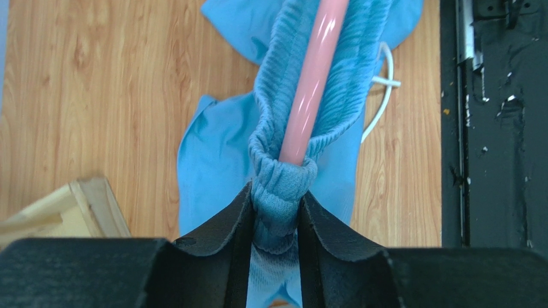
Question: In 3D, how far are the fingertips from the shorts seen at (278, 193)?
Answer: 0.03 meters

